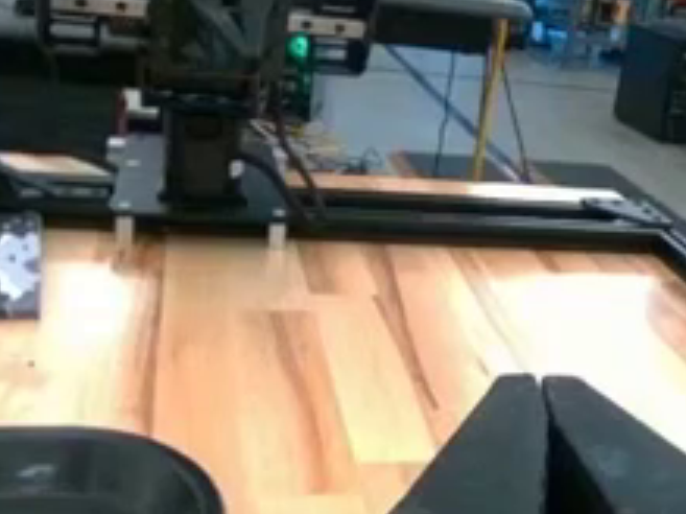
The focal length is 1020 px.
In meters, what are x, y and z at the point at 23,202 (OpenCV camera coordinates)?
(-0.218, -0.038, 0.732)

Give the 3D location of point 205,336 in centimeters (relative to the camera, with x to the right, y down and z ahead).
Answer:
(-7.6, 4.5, 59.3)

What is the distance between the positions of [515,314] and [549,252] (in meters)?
0.137

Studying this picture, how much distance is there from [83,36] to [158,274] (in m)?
0.175

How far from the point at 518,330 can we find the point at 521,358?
4.2 cm

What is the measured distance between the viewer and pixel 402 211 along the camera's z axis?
0.831 meters

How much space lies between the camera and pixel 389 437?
507 millimetres

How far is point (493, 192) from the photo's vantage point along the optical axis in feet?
2.900

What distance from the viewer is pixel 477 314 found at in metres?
0.659

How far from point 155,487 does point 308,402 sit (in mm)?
122

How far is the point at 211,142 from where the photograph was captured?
0.734 metres

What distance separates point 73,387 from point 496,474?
0.472m

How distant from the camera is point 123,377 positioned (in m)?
0.541

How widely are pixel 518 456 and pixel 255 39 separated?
491 millimetres

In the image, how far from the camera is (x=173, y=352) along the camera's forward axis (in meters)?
0.573

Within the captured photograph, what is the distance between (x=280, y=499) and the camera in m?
0.447

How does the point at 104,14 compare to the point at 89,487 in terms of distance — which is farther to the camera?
the point at 104,14

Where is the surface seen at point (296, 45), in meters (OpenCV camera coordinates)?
(-0.026, -0.125, 0.606)

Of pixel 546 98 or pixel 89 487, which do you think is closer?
pixel 89 487

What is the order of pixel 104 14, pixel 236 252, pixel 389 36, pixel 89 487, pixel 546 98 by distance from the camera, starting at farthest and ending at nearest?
1. pixel 546 98
2. pixel 389 36
3. pixel 236 252
4. pixel 104 14
5. pixel 89 487

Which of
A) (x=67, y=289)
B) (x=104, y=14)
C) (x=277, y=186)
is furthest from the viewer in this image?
(x=277, y=186)

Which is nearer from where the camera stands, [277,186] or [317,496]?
[317,496]

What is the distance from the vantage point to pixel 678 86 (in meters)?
4.683
